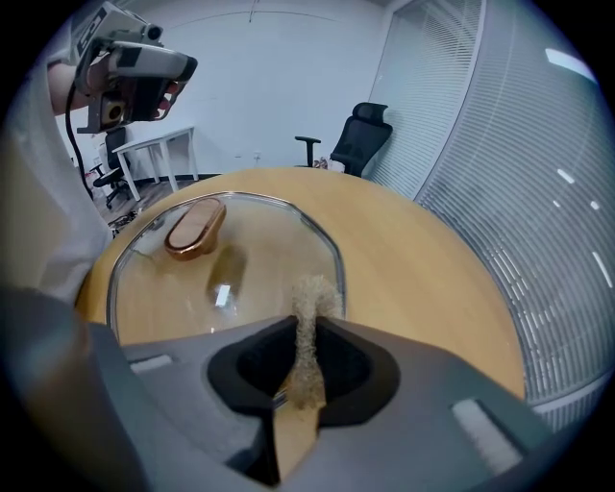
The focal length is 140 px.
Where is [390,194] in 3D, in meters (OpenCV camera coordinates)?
(0.289, -0.179, 0.461)

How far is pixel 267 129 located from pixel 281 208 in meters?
1.80

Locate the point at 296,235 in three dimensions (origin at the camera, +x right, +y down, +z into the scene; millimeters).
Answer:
(-19, -14, 216)

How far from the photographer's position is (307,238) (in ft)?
0.71

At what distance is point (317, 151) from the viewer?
165.3 centimetres

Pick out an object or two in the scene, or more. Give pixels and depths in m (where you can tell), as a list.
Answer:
- lid (240,258): 0.169 m
- knob (193,226)
- white desk (162,144)

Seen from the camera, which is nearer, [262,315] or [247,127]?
[262,315]

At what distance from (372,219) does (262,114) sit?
6.076 feet

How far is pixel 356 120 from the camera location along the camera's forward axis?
1.03m

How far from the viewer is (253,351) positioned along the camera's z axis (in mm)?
58

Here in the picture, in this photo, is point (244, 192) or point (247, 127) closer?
point (244, 192)

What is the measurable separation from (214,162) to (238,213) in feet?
6.85

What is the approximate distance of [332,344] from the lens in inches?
3.05

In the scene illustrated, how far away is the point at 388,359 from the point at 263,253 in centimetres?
16.8

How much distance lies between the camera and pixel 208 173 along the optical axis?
168.9 cm

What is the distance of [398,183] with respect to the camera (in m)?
0.87

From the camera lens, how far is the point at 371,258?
8.58 inches

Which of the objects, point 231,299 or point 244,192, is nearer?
point 231,299
